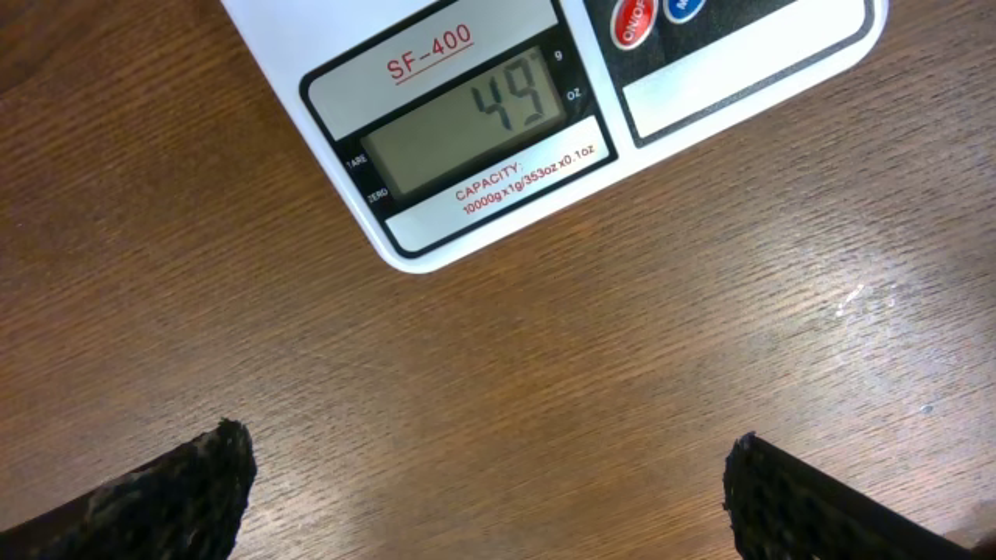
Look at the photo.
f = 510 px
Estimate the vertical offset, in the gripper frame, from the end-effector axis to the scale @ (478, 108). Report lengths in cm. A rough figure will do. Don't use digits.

up: five centimetres

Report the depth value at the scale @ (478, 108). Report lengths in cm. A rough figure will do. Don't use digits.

thirteen centimetres

